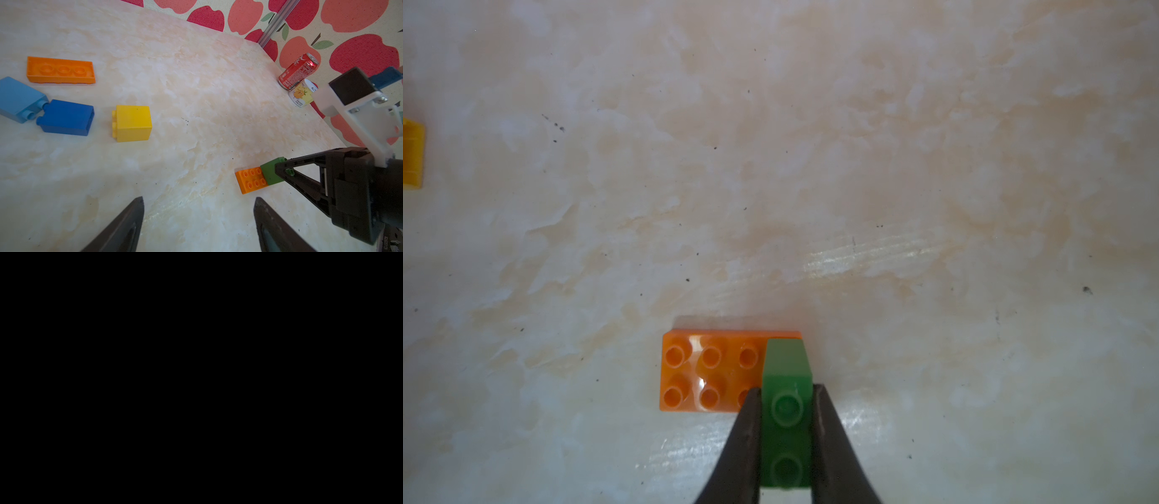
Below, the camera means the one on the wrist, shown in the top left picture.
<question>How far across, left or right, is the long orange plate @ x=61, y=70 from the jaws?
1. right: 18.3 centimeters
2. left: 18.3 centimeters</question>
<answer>2. left: 18.3 centimeters</answer>
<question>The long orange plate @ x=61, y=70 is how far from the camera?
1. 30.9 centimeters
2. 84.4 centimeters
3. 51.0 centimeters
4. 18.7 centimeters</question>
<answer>4. 18.7 centimeters</answer>
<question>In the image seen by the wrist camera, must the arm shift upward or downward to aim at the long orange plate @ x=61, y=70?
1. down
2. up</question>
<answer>2. up</answer>
